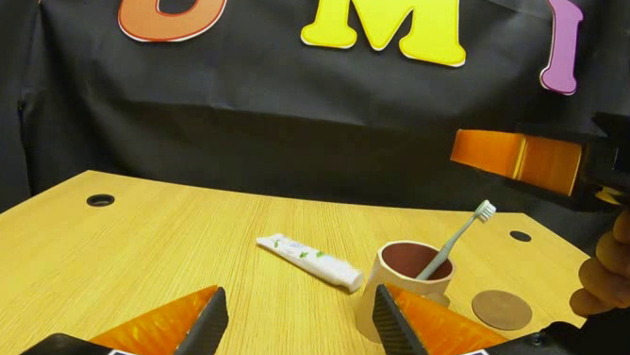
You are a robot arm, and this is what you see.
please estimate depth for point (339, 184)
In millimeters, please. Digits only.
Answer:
610
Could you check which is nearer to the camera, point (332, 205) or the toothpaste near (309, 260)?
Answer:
toothpaste near (309, 260)
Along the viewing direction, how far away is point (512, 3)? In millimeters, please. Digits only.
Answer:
457
